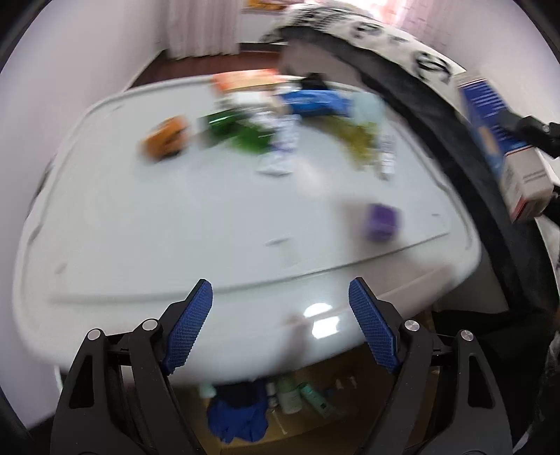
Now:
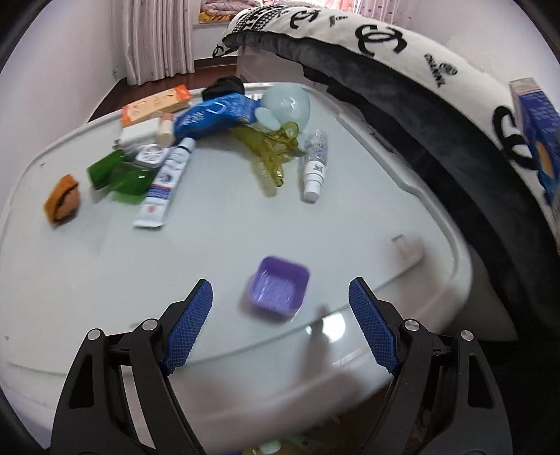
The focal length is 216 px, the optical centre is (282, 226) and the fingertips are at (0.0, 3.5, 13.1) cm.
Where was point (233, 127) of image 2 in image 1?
[330, 116]
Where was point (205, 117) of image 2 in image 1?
[311, 103]
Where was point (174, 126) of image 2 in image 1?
[282, 102]
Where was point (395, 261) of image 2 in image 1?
[433, 228]
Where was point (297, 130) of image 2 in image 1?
[376, 129]
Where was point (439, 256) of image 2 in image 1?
[459, 234]
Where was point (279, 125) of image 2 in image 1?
[367, 124]
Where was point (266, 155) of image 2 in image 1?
[356, 142]
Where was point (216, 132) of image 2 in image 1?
[316, 116]
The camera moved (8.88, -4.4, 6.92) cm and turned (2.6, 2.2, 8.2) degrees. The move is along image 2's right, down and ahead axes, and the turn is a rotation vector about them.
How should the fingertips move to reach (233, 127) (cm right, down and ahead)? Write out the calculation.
In image 1: (330, 116)
Lens distortion: too large to triangulate
Depth by eye: about 22.1 cm
Right of the camera: about -5.5 cm
Down from the camera: about -11.1 cm
From the fingertips = (right, down, depth) - fingertips = (-5.5, -11.1, 22.1) - (0.0, 3.5, 13.1) = (-5.5, -14.6, 9.0) cm
Is that point where the fingertips would close? no
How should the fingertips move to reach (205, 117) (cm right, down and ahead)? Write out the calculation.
In image 1: (311, 103)
Lens distortion: too large to triangulate
Depth by eye: about 20.1 cm
Right of the camera: about -8.2 cm
Down from the camera: about -11.8 cm
From the fingertips = (right, down, depth) - fingertips = (-8.2, -11.8, 20.1) - (0.0, 3.5, 13.1) = (-8.2, -15.3, 7.0) cm
Is that point where the fingertips would close? no
